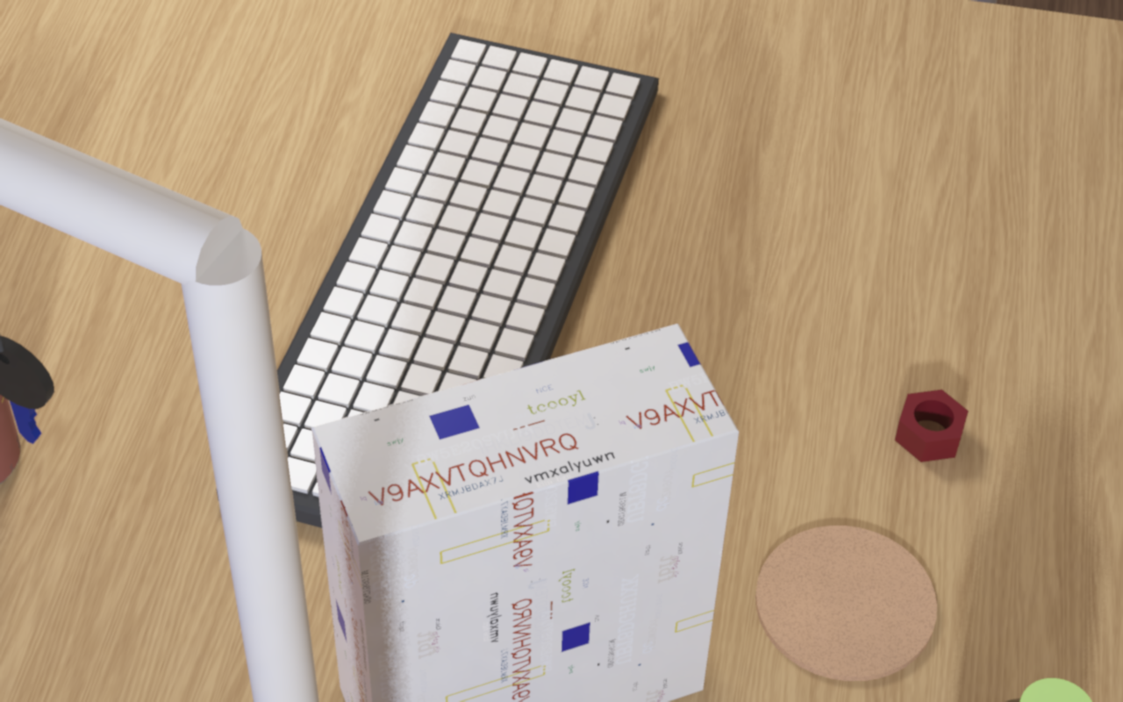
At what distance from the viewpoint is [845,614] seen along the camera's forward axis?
1000 mm

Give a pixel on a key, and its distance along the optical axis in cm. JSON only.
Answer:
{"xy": [24, 386], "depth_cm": 59.2}

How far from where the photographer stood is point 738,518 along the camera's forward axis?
1040 mm

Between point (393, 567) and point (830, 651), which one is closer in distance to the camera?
point (393, 567)

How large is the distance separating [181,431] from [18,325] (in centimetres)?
11.7

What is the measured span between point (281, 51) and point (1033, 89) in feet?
1.484

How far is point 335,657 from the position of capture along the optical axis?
0.983m

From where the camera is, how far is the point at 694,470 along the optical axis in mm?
836

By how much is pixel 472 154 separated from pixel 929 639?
0.385m

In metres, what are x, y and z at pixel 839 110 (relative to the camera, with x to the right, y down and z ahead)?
(0.164, -0.142, 1.235)

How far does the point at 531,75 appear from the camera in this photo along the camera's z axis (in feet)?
4.021

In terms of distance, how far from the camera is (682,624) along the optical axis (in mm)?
922

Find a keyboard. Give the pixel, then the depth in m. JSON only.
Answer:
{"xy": [463, 238], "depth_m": 1.137}

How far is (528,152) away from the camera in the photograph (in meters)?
1.182

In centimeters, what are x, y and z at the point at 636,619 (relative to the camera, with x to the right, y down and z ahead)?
(3.2, 11.6, 90.4)

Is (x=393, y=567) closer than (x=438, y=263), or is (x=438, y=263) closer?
(x=393, y=567)

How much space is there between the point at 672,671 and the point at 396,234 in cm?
31.7

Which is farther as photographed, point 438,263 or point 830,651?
point 438,263

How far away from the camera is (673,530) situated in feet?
2.830
